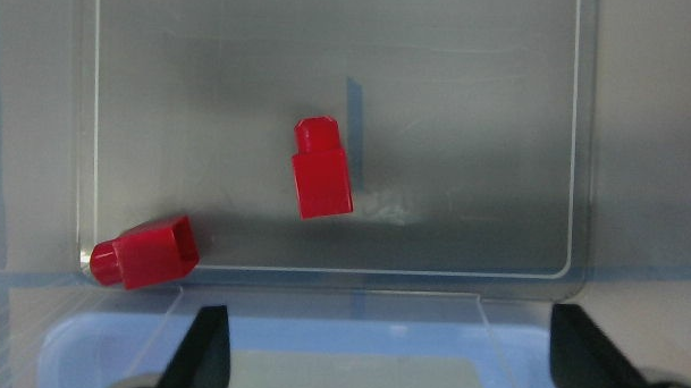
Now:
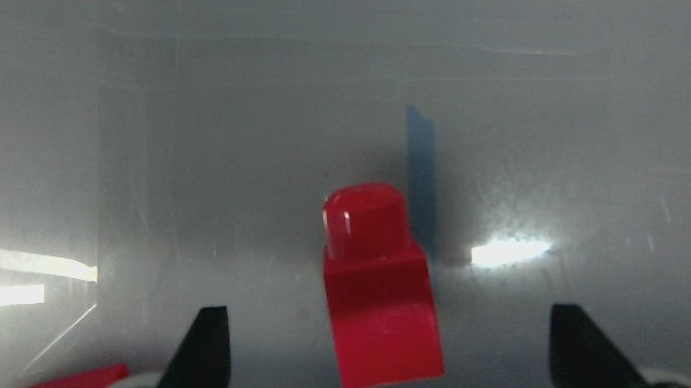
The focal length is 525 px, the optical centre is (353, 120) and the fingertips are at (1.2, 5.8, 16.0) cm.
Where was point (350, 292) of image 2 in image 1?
[305, 167]
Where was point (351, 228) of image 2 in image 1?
[308, 137]
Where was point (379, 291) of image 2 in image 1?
[320, 167]
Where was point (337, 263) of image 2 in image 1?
[299, 154]
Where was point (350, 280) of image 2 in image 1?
[305, 162]
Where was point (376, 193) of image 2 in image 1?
[322, 120]
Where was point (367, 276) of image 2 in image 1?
[314, 160]
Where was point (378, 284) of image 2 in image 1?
[320, 164]
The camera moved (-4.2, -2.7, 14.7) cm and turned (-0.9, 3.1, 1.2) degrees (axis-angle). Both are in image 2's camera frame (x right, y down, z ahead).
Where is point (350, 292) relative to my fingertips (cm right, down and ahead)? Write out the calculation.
Same point in image 1: (305, 167)
Lens distortion: small
With the camera's turn undone = (305, 167) rotated by (0.9, -3.1, -1.2) degrees = (277, 160)
Disparity in y = 160 - 292 = -132 px
Pixels from centre = 160 - 120 = 40 px
Depth = (focal length * move down - pixels from centre * move ahead) / disparity = (525 * (-2.7) - 40 * 14.7) / (-132) = (-1417.5 - 588) / (-132) = -2005.5 / (-132) = 15.2 cm
Right of the camera = (x - centre x) * depth / focal length = (350 - 353) * 15.2 / 525 = -0.1 cm
Down from the camera = (y - centre y) * depth / focal length = (292 - 120) * 15.2 / 525 = 5.0 cm
From the fingertips = (right, down, depth) - fingertips = (-0.1, 5.0, 15.2) - (1.2, 5.8, 16.0) = (-1.3, -0.8, -0.8) cm
Would closing now pinch that exact spot? yes
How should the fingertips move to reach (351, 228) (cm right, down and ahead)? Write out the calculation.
Same point in image 1: (308, 137)
Lens distortion: small
With the camera's turn undone = (308, 137) rotated by (0.9, -3.1, -1.2) degrees = (280, 130)
Disparity in y = 130 - 228 = -98 px
Pixels from centre = 130 - 120 = 10 px
Depth = (focal length * move down - pixels from centre * move ahead) / disparity = (525 * (-2.7) - 10 * 14.7) / (-98) = (-1417.5 - 147) / (-98) = -1564.5 / (-98) = 16.0 cm
Right of the camera = (x - centre x) * depth / focal length = (351 - 353) * 16.0 / 525 = -0.1 cm
Down from the camera = (y - centre y) * depth / focal length = (228 - 120) * 16.0 / 525 = 3.3 cm
From the fingertips = (right, down, depth) - fingertips = (-0.1, 3.3, 16.0) - (1.2, 5.8, 16.0) = (-1.3, -2.5, 0.0) cm
Would closing now pinch that exact spot? no
